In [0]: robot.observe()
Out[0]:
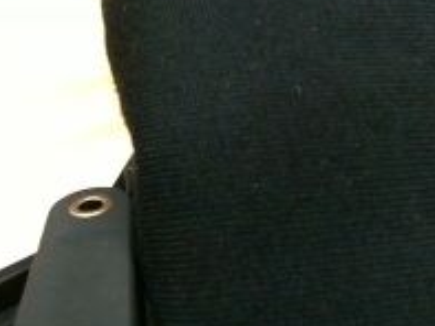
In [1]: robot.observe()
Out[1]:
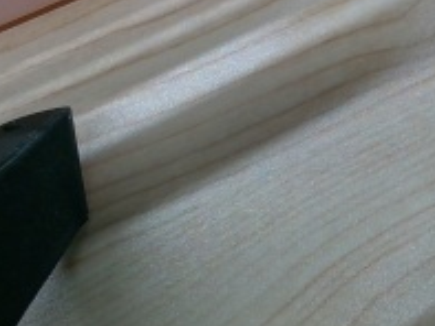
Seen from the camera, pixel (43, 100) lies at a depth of 0.115 meters.
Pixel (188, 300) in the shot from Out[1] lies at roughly 0.099 meters from the camera.
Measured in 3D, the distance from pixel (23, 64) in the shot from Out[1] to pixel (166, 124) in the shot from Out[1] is 0.038 meters.
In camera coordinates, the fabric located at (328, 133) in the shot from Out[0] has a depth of 0.064 meters.
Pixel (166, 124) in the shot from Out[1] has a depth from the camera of 0.111 meters.
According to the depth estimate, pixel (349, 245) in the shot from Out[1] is 0.099 meters from the camera.
